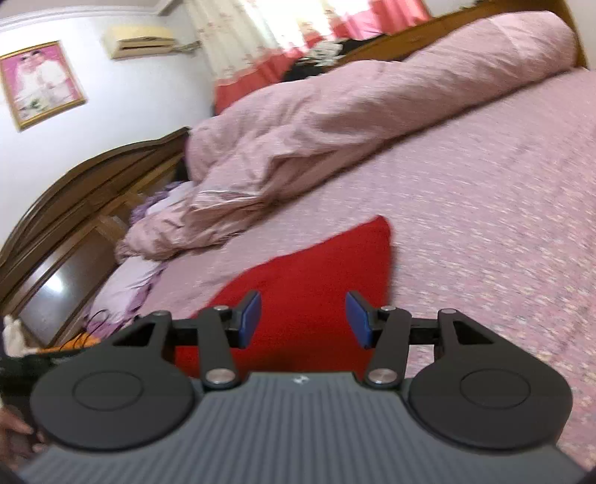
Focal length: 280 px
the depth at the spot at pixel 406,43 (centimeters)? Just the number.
173.4
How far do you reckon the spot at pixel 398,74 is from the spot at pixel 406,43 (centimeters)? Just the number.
172.5
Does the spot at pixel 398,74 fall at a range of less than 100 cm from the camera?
yes
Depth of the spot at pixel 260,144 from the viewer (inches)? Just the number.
31.3
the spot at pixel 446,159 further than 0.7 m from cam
no
